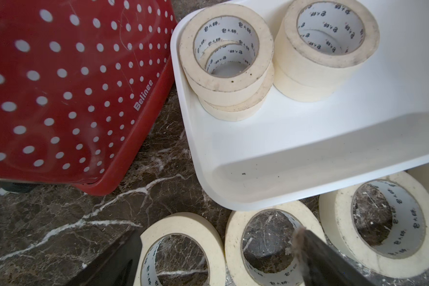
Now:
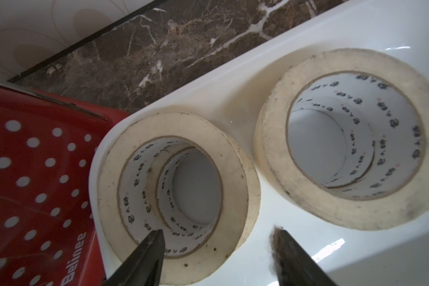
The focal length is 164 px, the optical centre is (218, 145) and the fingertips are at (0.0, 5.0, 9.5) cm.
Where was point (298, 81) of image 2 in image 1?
[305, 2]
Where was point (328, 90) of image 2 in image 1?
[319, 19]
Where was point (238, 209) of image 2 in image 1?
[267, 55]
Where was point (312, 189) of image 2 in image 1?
[308, 48]
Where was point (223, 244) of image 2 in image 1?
[256, 72]
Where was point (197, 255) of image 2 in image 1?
[240, 77]
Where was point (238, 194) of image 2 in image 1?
[268, 48]
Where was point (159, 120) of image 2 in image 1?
[225, 7]
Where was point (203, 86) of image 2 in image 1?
out of view
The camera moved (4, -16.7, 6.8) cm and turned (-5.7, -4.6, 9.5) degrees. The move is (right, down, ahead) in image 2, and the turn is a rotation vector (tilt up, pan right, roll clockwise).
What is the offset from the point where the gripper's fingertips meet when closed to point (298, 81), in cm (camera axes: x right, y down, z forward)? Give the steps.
Same point in image 1: (305, 2)
Lens distortion: small, but non-square pixels can throw off triangulation
Estimated depth ≈ 11.2 cm
Right of the camera ≈ 5.5 cm
Down from the camera ≈ -4.1 cm
Offset = (right, down, depth) − fingertips = (5.5, -4.1, 11.2) − (0.0, 5.0, 9.5) = (5.5, -9.1, 1.7) cm
Between the fingers? no
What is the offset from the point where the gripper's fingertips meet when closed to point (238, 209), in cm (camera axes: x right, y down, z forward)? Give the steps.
Same point in image 1: (267, 55)
Lens distortion: small
Corrected for the turn = (267, 55) rotated by (5.7, 4.6, -9.5) degrees = (267, 21)
Shift in y = 21 − 209 = -188 px
Pixels from centre = 21 − 145 = -124 px
Depth = (focal length × move down − pixels from centre × move ahead) / shift = (164 × (-16.7) − (-124) × 6.8) / (-188) = (-2738.8 − (-843.2)) / (-188) = -1895.6 / (-188) = 10.1 cm
Right of the camera ≈ 1.3 cm
Down from the camera ≈ 3.7 cm
Offset = (right, down, depth) − fingertips = (1.3, 3.7, 10.1) − (0.0, 5.0, 9.5) = (1.3, -1.3, 0.6) cm
Between the fingers? maybe
